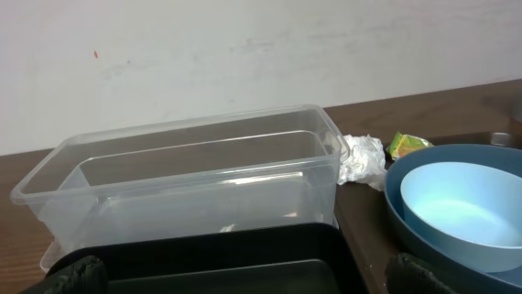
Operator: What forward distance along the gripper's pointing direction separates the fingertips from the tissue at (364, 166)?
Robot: 270 millimeters
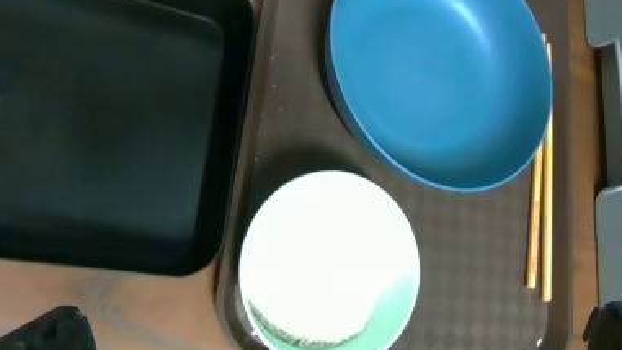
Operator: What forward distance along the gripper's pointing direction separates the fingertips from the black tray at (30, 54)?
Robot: 234 millimeters
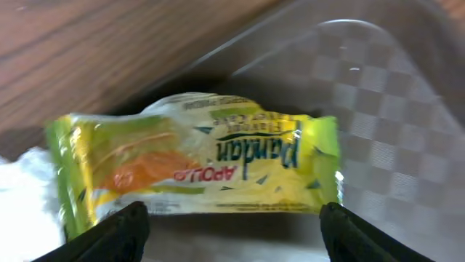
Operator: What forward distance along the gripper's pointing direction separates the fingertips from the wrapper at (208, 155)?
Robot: 18 millimeters
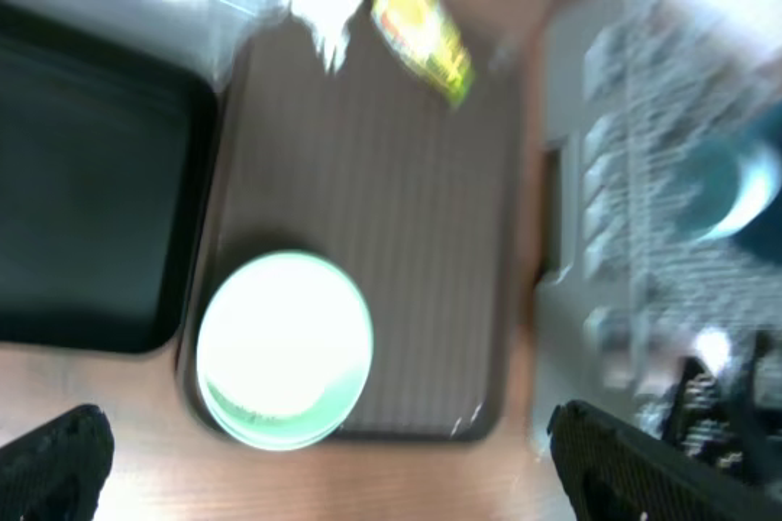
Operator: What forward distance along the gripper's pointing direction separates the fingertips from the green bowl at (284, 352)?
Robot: 202 millimeters
